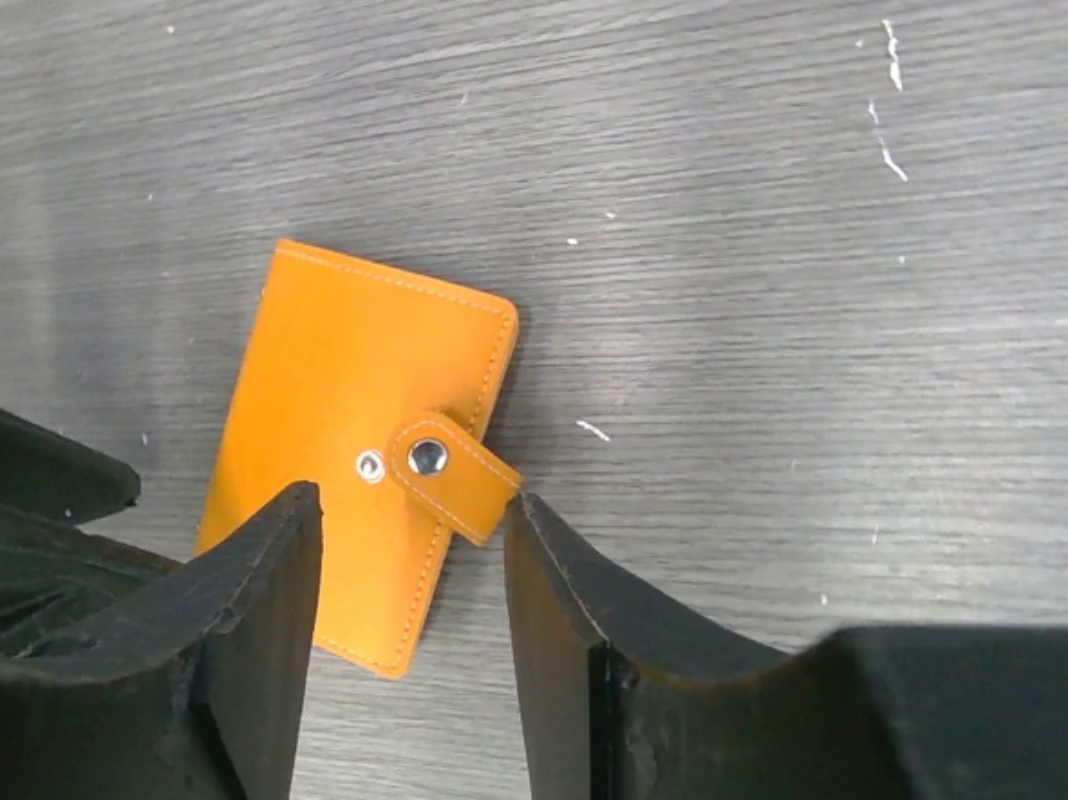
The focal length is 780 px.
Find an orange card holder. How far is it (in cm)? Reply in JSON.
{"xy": [376, 344], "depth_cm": 20.9}
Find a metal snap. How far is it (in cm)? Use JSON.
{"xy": [430, 455], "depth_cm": 19.4}
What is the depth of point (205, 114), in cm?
24.4
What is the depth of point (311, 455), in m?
0.215
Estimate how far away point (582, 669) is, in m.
0.071
